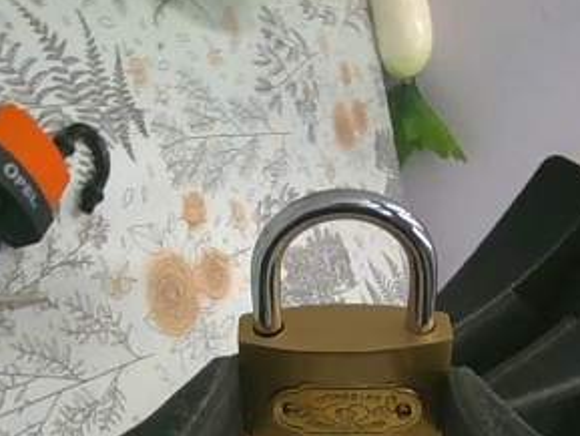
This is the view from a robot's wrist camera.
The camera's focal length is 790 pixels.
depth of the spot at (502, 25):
74.5 cm.
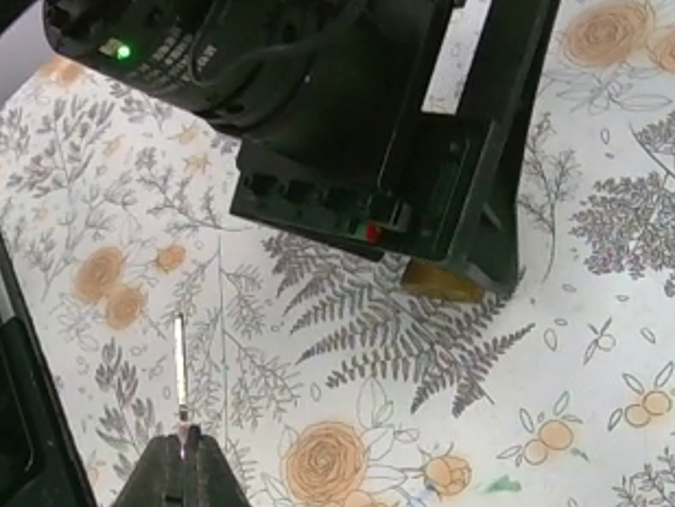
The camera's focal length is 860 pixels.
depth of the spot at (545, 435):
33.9 cm.
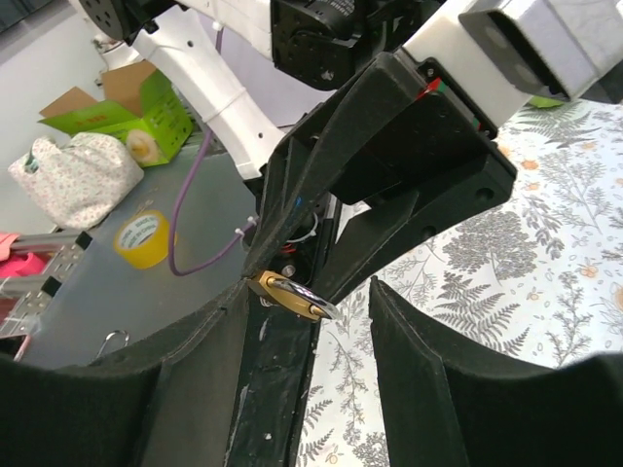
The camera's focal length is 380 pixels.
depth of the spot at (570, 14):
11.2 cm.
